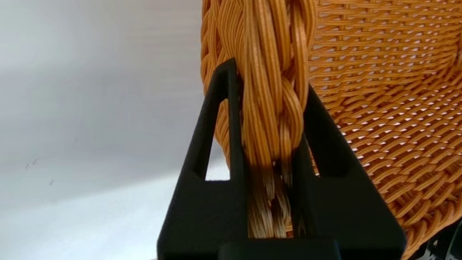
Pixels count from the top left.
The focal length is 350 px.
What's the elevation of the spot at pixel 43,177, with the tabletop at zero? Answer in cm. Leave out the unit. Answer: 0.0
